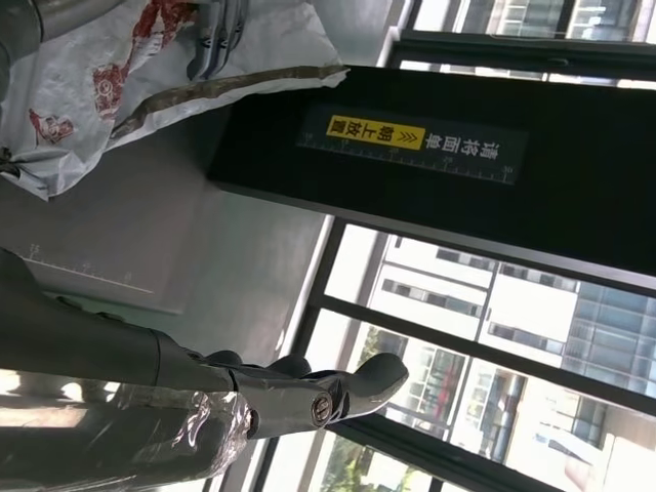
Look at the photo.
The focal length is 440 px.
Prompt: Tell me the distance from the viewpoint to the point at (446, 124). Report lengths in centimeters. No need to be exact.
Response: roughly 39 centimeters

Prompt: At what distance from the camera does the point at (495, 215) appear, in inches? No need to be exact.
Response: roughly 14 inches

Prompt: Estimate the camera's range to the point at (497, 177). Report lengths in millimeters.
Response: roughly 366 millimeters

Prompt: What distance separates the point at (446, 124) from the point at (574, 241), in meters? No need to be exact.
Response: roughly 0.14 meters

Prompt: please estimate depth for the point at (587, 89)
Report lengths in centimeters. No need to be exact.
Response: roughly 36 centimeters

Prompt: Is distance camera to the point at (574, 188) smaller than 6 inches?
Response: no

